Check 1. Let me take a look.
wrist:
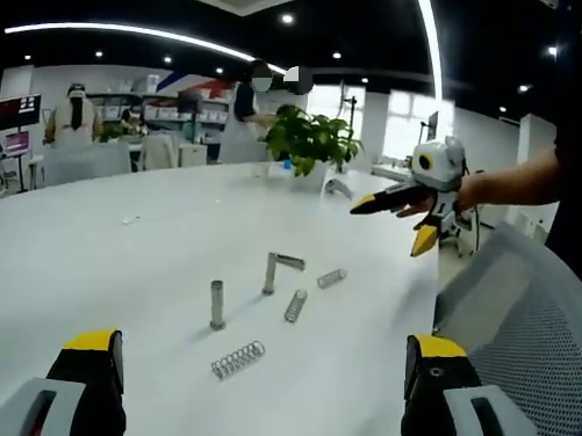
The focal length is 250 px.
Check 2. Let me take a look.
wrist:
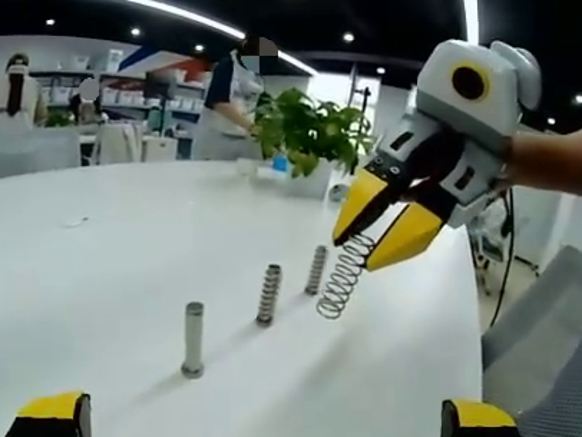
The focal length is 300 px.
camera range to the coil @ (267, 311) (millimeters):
259
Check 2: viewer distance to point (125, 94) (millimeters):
4145
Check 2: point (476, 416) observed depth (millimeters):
74
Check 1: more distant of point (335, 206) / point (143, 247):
point (335, 206)
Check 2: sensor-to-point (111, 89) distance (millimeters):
3953
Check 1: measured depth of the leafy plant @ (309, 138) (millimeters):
881
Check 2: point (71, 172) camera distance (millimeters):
793
